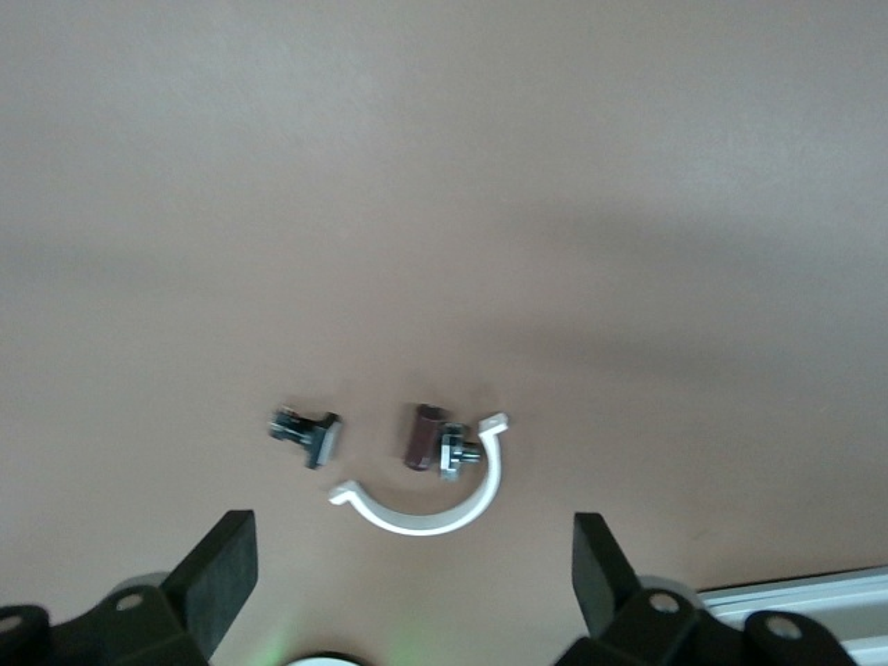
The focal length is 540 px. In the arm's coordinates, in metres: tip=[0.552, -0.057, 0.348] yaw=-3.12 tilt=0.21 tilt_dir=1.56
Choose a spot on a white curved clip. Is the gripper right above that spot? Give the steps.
White curved clip: at (403, 523)
Where the gripper would land: (438, 293)
Gap right in the picture ≈ -0.044 m
Gap up in the picture ≈ -0.249 m
Picture right, in the arm's axes = (cos(yaw), sin(yaw)) = (cos(-3.12), sin(-3.12)) = (-1.000, -0.022)
Picture up, in the arm's axes = (-sin(yaw), cos(yaw)) = (0.022, -1.000)
Move = gap right × picture right + gap up × picture up = -0.044 × (-1.000, -0.022) + (-0.249) × (0.022, -1.000) = (0.039, 0.250) m
Goal = tip + move = (0.552, -0.057) + (0.039, 0.250) = (0.591, 0.193) m
Length of the move = √(0.039² + 0.250²) = 0.253 m
Lined up (within 0.02 m)? 0.253 ≥ 0.02, so no
